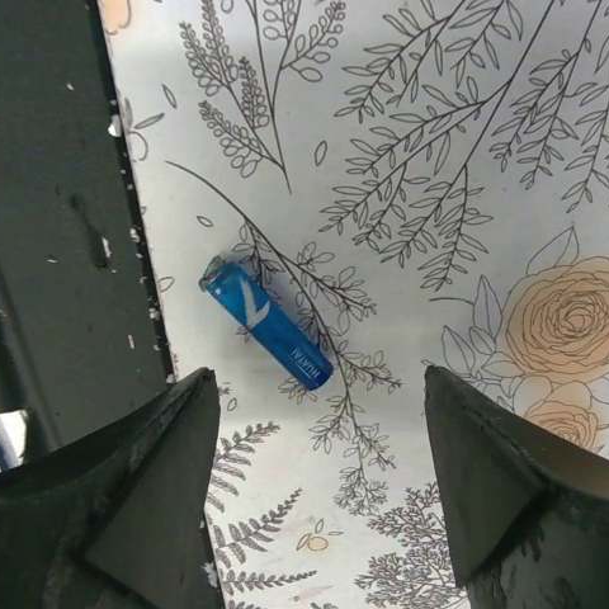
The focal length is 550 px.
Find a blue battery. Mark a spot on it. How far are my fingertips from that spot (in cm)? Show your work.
Where the fingertips would meet: at (320, 378), depth ≈ 14.9 cm
Blue battery: at (226, 282), depth ≈ 13.7 cm
Ahead = object depth − fingertip depth = 13.7 − 14.9 = -1.2 cm
Right of the fingertips ≈ -2.3 cm
Down from the fingertips ≈ -2.5 cm
Distance = √(ahead² + right² + down²) = √((-1.2)² + (-2.3)² + (-2.5)²) = 3.6 cm
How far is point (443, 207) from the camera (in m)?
0.14
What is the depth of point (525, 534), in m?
0.07
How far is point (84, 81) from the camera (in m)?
0.12
